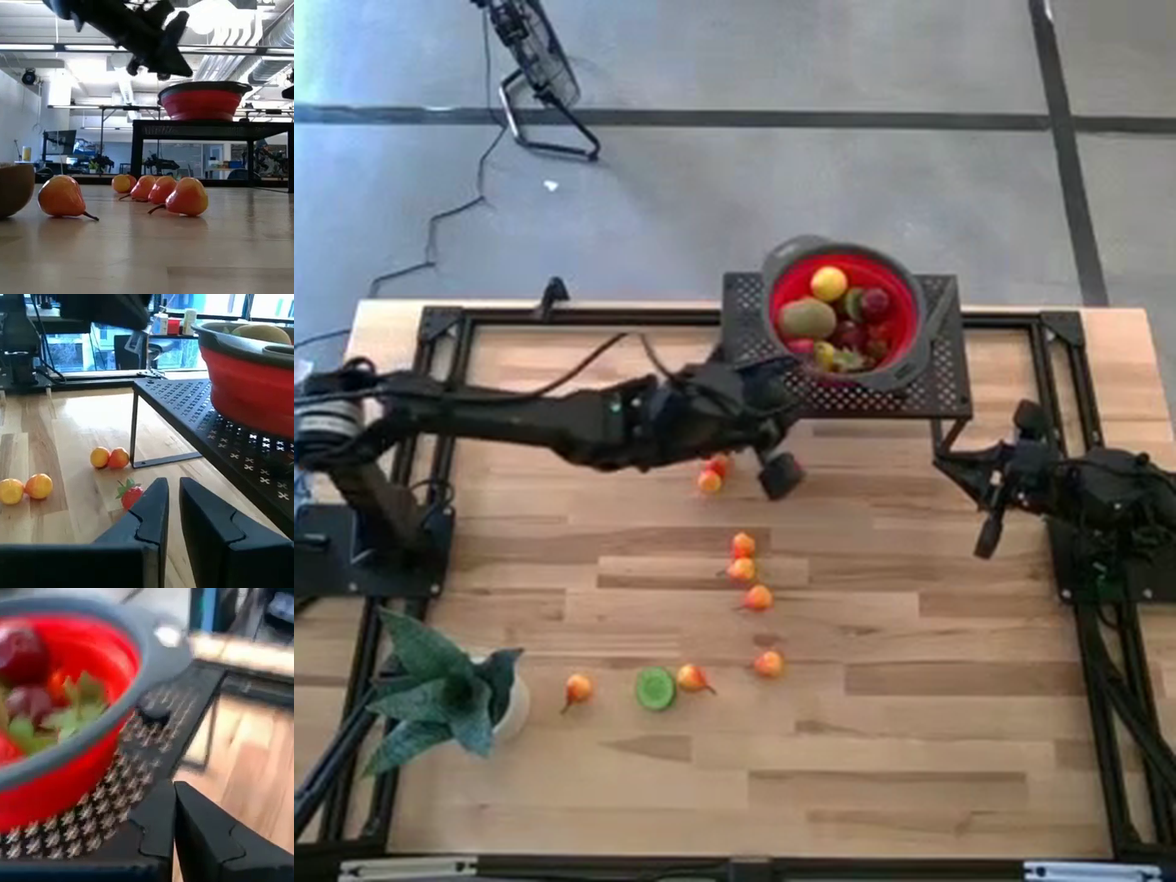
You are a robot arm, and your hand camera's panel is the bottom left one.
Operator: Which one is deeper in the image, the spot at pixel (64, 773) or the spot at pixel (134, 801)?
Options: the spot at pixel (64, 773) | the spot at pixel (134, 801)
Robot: the spot at pixel (134, 801)
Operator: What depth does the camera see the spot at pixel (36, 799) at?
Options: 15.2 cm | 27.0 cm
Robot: 15.2 cm
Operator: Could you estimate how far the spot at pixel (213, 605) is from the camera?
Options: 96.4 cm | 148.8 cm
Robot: 148.8 cm
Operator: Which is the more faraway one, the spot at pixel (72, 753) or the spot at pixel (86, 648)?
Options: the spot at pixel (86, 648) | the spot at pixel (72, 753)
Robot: the spot at pixel (86, 648)
